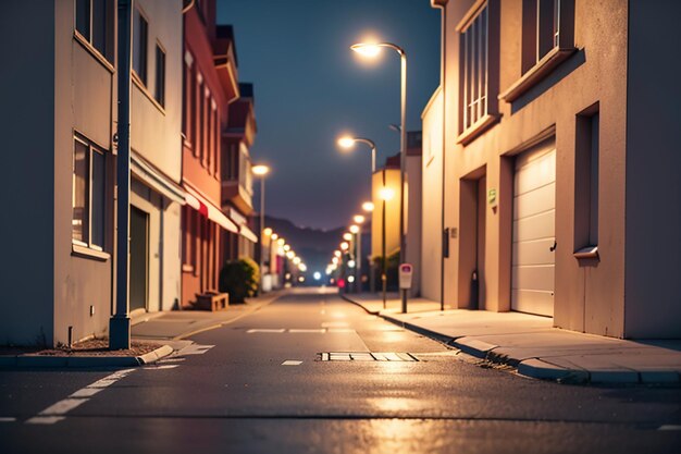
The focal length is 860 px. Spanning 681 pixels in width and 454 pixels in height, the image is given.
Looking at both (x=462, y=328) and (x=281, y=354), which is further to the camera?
(x=462, y=328)

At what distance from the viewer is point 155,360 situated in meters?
10.7

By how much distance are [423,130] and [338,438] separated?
30.9 metres

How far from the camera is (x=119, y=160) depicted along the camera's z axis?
11211 mm

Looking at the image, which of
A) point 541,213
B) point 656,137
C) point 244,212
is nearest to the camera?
point 656,137

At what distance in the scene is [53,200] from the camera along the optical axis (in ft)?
35.8

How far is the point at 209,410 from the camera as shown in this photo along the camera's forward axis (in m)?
6.61

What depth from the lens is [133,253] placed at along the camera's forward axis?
19703mm

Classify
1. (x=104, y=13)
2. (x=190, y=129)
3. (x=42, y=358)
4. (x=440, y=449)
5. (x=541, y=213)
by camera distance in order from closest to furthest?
(x=440, y=449)
(x=42, y=358)
(x=104, y=13)
(x=541, y=213)
(x=190, y=129)

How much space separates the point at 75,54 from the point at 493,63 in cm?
1169

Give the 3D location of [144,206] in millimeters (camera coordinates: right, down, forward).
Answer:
(-4501, -474, 19656)

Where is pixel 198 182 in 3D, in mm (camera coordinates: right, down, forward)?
(-4946, -1554, 29875)

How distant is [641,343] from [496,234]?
9.24 metres

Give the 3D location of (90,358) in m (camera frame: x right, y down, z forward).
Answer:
(-2.92, 1.54, 10.03)

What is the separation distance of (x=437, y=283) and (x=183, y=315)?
36.9 ft

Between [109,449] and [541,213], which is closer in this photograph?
[109,449]

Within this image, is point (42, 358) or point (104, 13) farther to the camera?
point (104, 13)

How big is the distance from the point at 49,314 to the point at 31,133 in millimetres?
2310

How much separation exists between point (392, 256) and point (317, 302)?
14214 mm

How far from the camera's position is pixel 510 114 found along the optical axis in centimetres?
1923

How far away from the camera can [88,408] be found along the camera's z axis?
6680 mm

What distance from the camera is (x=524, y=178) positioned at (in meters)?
19.2

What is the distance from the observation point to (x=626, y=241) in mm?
12125
